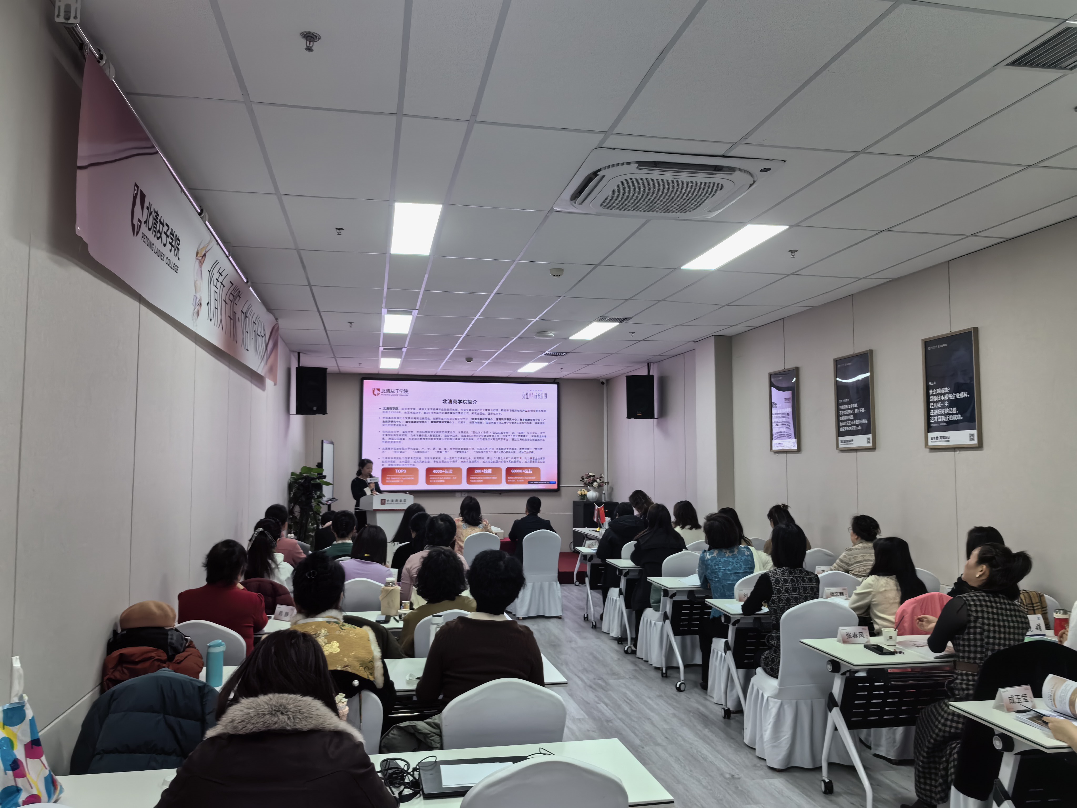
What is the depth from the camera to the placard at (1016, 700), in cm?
304.3
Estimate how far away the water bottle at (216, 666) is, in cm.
337.0
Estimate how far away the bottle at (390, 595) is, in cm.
479.3
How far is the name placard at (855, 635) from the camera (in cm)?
417.1
